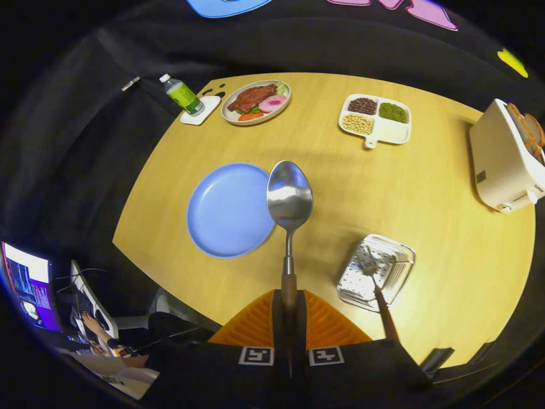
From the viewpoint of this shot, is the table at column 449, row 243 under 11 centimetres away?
No.
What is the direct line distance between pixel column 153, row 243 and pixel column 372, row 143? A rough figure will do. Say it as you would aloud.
Fifty-seven centimetres.
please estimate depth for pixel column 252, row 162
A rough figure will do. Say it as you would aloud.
Forty-four centimetres.
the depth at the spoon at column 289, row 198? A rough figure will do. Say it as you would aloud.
Sixteen centimetres.
